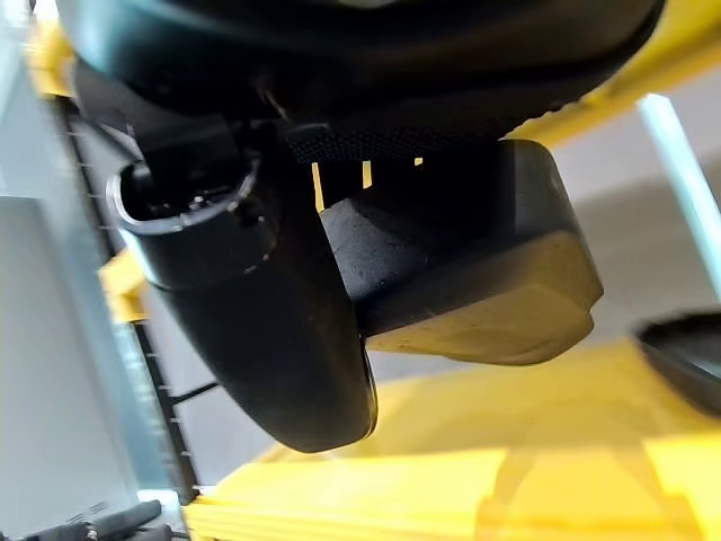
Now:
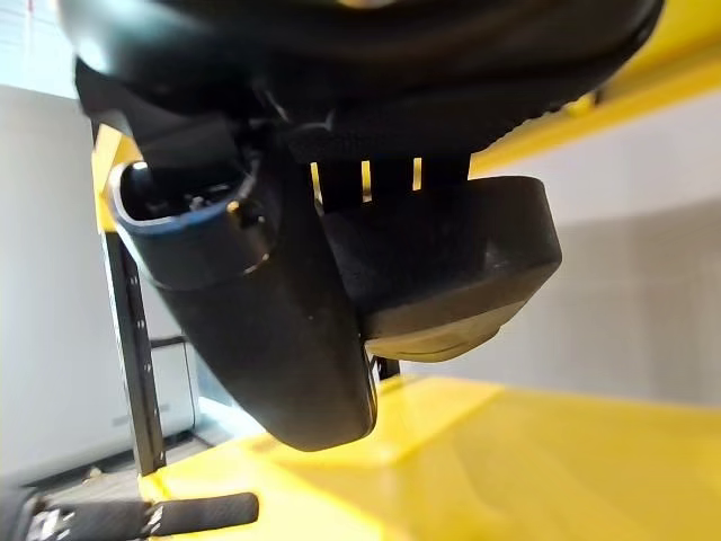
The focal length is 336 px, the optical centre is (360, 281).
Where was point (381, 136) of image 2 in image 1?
on the gripper
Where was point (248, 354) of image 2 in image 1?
on the gripper
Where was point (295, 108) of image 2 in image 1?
on the gripper
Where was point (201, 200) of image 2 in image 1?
on the gripper
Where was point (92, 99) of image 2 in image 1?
on the gripper
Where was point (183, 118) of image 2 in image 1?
on the gripper
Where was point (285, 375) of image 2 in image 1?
on the gripper
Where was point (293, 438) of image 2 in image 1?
on the gripper
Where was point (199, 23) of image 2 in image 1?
on the gripper
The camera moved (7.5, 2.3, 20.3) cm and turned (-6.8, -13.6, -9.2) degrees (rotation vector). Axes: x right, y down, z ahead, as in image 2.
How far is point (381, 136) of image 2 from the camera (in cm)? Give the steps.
In image 1: it moves with the camera, so can't triangulate
Estimated depth ≈ 5.6 cm
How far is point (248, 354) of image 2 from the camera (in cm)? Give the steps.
In image 1: it moves with the camera, so can't triangulate
Estimated depth ≈ 6.6 cm
